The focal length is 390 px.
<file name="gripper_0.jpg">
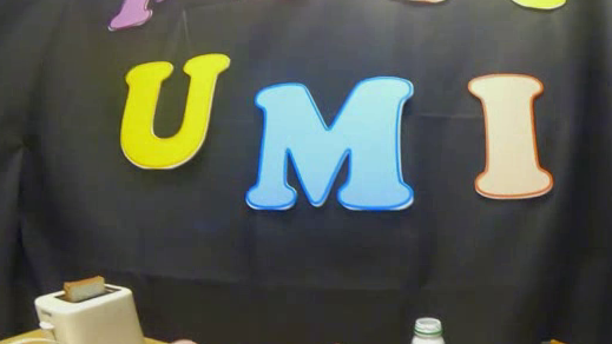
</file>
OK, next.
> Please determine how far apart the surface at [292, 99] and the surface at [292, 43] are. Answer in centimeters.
16.0
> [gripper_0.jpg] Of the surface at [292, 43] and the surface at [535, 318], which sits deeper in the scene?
surface at [292, 43]
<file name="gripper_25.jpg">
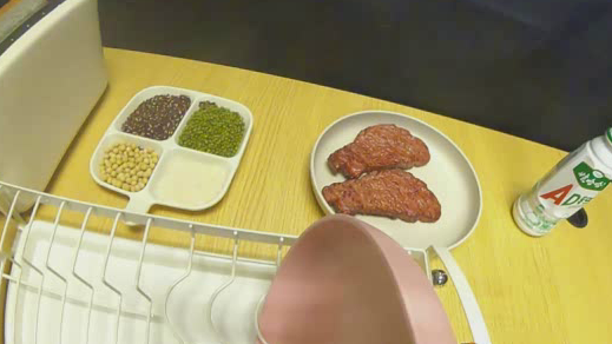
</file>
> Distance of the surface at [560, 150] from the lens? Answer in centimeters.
57.0
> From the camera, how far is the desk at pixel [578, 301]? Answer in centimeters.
35.1
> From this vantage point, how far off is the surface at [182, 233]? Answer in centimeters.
33.8
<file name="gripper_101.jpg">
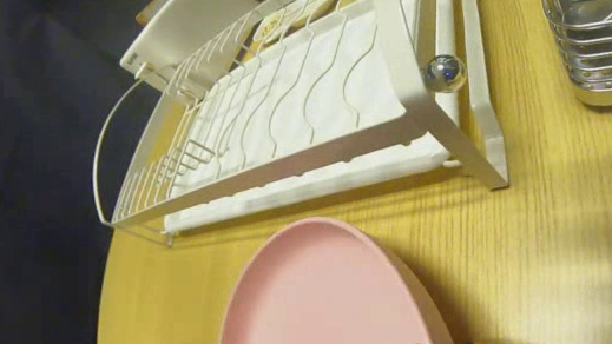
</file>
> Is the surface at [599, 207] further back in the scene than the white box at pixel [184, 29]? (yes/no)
No.
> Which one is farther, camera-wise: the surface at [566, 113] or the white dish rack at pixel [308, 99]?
white dish rack at pixel [308, 99]
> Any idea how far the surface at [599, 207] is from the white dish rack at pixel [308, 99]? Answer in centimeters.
27.1
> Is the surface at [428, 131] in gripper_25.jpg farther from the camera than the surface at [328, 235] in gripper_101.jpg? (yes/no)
Yes.
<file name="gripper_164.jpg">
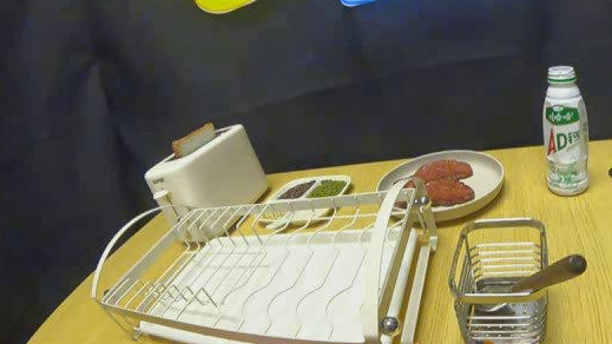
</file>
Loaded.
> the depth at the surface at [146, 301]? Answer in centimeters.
50.5
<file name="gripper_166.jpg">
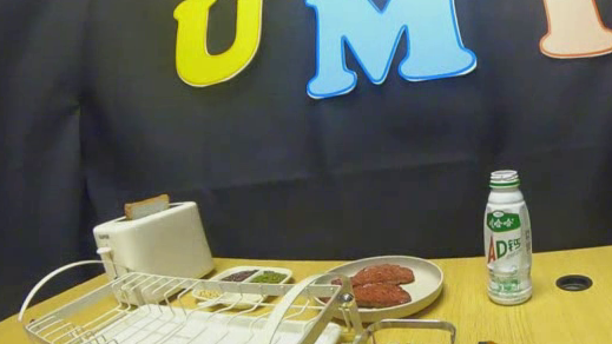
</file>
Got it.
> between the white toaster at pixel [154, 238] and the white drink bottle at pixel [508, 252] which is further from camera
white toaster
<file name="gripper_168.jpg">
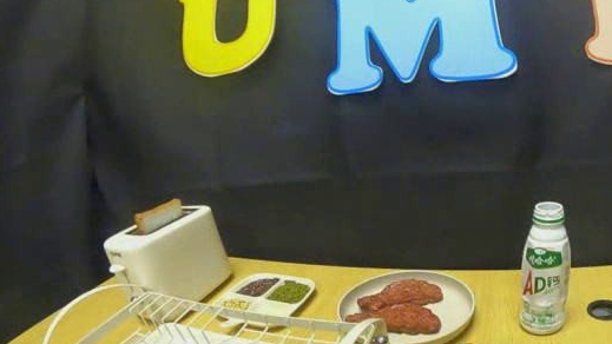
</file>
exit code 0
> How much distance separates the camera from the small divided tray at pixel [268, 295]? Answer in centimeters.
62.7
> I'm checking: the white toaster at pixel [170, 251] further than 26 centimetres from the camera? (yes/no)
Yes.
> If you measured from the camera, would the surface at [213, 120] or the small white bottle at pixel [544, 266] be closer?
small white bottle at pixel [544, 266]
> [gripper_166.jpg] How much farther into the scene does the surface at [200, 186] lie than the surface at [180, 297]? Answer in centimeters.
27.4
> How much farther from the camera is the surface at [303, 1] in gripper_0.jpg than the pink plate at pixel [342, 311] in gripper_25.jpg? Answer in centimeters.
65.9
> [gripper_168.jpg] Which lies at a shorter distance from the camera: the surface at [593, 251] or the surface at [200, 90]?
surface at [593, 251]
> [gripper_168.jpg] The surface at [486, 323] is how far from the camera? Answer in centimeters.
44.1
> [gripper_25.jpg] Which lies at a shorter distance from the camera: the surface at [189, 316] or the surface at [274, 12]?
surface at [189, 316]
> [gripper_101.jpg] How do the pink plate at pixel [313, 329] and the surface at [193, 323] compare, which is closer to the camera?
pink plate at pixel [313, 329]
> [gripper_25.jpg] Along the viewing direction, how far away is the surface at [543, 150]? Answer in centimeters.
55.8
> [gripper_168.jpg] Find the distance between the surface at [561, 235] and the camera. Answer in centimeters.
34.5
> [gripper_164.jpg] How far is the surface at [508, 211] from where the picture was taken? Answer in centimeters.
45.4
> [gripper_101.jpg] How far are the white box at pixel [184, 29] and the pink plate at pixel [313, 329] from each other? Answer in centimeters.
49.4
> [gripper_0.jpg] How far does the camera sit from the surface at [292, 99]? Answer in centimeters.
81.8
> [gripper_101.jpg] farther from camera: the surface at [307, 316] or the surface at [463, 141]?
surface at [307, 316]
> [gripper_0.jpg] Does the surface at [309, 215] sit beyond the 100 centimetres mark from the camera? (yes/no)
No.
